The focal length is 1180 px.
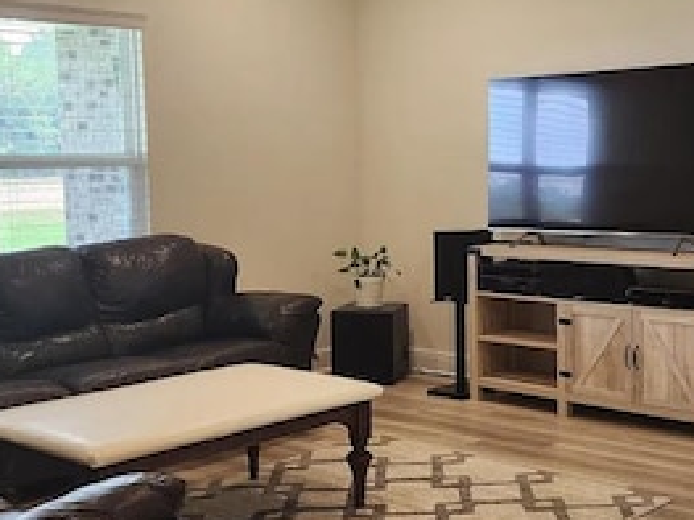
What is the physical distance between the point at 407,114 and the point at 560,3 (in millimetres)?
1236

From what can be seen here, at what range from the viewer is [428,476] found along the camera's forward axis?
478cm

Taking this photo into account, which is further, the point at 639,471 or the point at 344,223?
the point at 344,223

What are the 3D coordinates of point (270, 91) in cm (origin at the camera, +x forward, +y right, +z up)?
(682, -44, 97)

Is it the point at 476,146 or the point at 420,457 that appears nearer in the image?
the point at 420,457

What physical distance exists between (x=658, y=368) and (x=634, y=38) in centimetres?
169

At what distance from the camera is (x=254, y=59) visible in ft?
22.0

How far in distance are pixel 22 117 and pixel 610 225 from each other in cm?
292

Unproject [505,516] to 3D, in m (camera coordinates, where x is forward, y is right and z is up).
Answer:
(4.23, 0.58, -0.93)

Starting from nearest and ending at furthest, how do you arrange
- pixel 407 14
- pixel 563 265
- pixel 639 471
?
pixel 639 471 → pixel 563 265 → pixel 407 14

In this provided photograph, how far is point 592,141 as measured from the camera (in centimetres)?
578

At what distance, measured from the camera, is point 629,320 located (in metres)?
5.51

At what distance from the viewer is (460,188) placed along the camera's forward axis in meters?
6.77

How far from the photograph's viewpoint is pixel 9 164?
5.76m

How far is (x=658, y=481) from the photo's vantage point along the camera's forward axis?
4.64 metres

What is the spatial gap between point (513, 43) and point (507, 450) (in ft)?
7.78

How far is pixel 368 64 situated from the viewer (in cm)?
724

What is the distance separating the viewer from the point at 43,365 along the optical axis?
5169mm

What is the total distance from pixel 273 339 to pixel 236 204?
136 cm

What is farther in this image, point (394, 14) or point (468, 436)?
point (394, 14)

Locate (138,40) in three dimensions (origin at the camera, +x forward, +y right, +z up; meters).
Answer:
(6.19, -1.08, 1.14)

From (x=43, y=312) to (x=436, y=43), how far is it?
9.31 ft

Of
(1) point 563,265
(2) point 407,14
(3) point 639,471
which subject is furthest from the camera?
(2) point 407,14
